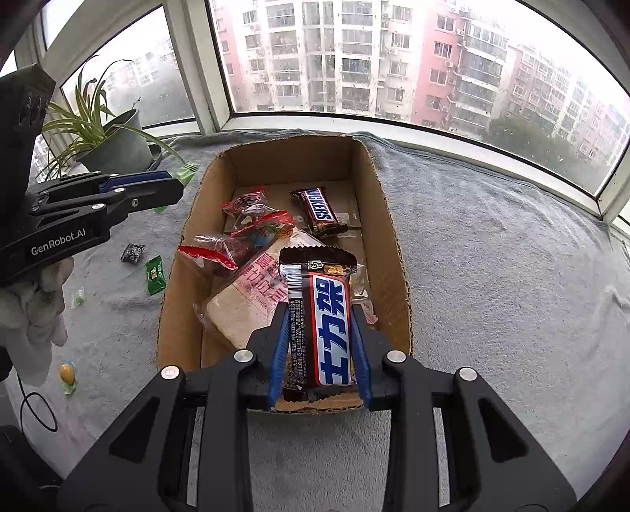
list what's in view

Cardboard box, snack packets, chocolate bars, loose sweets, potted plant, two grippers, grey cloth, windows, buildings

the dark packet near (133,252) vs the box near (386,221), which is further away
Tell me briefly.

The dark packet, it's more distant.

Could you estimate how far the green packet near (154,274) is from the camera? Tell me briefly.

Depth: 9.2 inches.

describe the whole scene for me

A black gripper is holding a chocolate bar over an open cardboard box of packaged snacks on a grey cloth. A potted plant, a few loose sweets and a second gripper are on the left. Apartment buildings are visible through the curved windows behind.

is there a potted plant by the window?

Yes, on the left.

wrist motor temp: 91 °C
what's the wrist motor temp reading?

91 °C

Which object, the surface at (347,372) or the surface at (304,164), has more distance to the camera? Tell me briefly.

the surface at (304,164)

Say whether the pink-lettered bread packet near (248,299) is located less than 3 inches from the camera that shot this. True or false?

False

